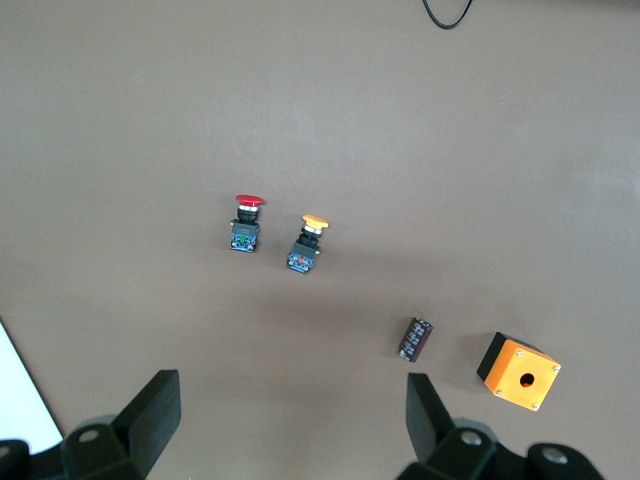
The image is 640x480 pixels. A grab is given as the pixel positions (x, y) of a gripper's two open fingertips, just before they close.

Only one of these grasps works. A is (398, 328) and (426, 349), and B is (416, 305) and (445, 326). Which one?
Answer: A

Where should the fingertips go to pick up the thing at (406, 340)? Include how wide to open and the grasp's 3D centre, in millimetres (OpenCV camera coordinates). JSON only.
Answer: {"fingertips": [[396, 317], [429, 355]], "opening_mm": 82, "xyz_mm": [139, 146, 593]}

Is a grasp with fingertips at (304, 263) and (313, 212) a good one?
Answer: No

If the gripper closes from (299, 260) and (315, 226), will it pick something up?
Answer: No

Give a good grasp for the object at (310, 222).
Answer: [[289, 237], [325, 250]]

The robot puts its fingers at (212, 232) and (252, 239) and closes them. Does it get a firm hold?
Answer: No

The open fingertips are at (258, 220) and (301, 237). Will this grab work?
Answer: No

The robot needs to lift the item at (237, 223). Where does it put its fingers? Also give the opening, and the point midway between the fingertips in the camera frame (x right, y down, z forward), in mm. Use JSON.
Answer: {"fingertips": [[226, 218], [267, 225]], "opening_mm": 59, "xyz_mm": [-110, -28, 565]}

